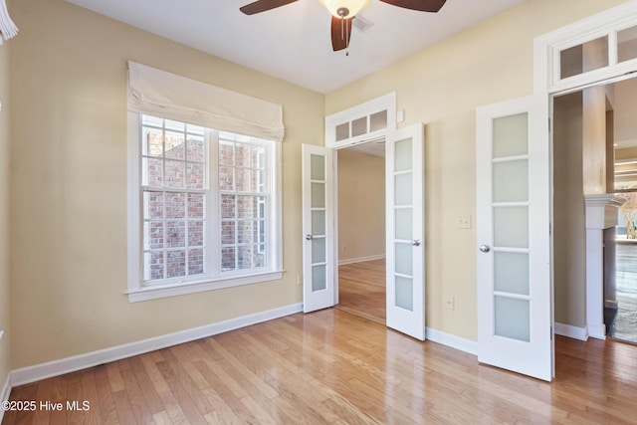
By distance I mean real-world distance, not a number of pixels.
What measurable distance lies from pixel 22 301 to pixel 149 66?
7.25 ft

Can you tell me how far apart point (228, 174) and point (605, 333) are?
4.33 metres

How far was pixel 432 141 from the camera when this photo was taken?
294 centimetres

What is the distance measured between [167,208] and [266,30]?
6.42 ft

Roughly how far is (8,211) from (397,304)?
3.43m

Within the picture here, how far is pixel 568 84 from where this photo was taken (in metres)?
2.13

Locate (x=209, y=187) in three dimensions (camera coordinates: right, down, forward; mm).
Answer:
(-1179, -269, 3141)

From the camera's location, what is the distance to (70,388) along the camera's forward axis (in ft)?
6.99

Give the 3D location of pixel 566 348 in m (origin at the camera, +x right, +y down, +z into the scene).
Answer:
(2.32, 1.27, 2.71)

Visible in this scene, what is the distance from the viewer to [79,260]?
239 cm

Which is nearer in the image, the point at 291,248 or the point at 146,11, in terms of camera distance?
the point at 146,11

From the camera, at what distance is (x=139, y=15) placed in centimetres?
250

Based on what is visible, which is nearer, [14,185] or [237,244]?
[14,185]

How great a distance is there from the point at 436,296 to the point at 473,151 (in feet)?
4.68

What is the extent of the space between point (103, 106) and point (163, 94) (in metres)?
0.51

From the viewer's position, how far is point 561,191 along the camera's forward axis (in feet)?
10.3

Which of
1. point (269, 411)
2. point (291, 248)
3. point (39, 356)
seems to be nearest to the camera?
point (269, 411)

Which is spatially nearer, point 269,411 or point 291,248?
point 269,411

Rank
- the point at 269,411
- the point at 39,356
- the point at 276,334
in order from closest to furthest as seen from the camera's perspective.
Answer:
the point at 269,411 < the point at 39,356 < the point at 276,334

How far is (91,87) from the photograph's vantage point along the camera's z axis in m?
2.46

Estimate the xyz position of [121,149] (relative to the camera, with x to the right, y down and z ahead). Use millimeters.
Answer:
(-1756, -560, 2594)

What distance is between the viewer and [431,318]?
2.92 meters

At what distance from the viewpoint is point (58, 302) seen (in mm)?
2305
